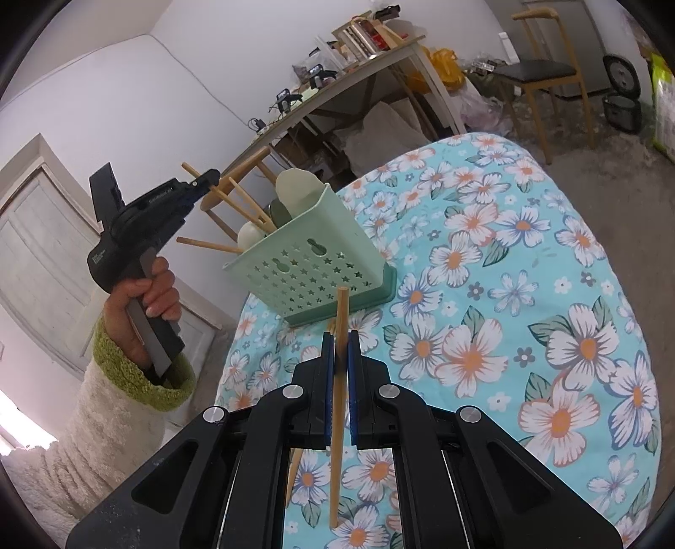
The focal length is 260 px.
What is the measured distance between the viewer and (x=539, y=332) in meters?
0.167

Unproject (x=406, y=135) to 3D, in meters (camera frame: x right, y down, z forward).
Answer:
(0.364, -0.846, 1.354)

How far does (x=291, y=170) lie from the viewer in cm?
26.2

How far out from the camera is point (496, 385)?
0.169 meters

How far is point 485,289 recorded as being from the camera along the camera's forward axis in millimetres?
223

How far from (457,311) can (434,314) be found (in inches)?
0.96

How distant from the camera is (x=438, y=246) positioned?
29.4cm

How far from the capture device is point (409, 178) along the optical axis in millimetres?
425

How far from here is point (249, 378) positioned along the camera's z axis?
371mm

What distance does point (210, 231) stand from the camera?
1662mm

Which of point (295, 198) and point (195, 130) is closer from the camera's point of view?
point (295, 198)

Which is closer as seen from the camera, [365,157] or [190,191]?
[190,191]

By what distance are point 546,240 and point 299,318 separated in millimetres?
336

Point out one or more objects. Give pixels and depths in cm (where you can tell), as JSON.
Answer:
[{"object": "white door", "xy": [38, 254]}, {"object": "mint green utensil basket", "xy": [312, 275], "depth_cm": 30.4}, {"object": "flowered cloth", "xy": [527, 296], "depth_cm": 19.0}]

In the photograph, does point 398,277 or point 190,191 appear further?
point 398,277

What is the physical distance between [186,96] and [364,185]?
2.389 metres

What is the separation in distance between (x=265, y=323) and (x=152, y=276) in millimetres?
253

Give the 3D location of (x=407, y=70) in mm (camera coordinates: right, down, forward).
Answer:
(436, -1441, 1339)
